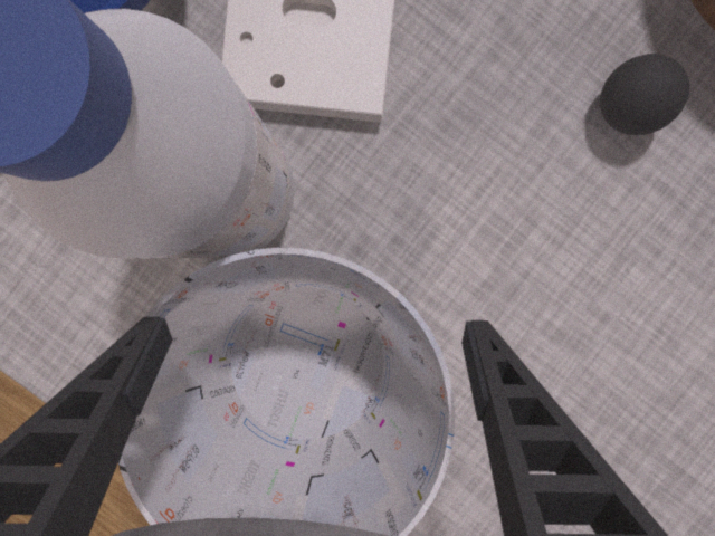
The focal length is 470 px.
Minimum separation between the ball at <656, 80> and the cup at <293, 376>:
0.116 m
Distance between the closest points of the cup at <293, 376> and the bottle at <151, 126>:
0.005 m
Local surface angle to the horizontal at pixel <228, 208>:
89 deg
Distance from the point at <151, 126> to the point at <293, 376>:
0.129 m
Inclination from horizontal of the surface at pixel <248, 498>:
78 deg
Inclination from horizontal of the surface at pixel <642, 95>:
35 deg
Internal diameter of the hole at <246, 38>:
0.005 m
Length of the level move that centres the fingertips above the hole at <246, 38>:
0.111 m
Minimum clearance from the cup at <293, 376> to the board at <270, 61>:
0.067 m
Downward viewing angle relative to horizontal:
88 deg
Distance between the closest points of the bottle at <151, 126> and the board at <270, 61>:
0.007 m
